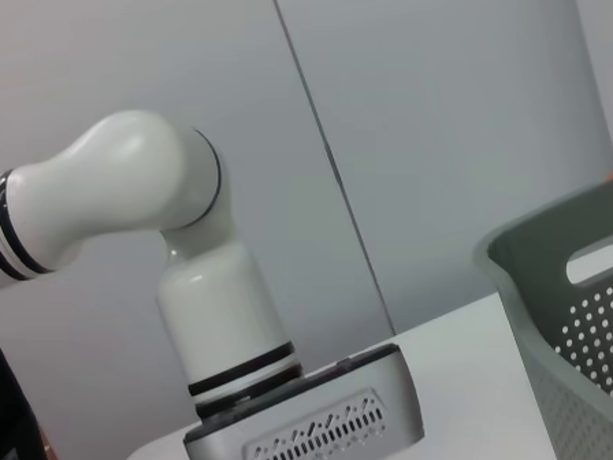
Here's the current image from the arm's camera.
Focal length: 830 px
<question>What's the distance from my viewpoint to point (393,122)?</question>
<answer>It's about 88.1 cm away.</answer>
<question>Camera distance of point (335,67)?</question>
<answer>86.0 cm from the camera.</answer>
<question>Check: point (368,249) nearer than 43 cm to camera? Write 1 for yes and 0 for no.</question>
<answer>0</answer>
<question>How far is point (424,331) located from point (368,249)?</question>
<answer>The distance is about 11.2 cm.</answer>
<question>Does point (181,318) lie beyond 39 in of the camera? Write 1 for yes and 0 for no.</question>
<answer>0</answer>
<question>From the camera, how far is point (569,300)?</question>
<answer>The depth is 55.9 cm.</answer>
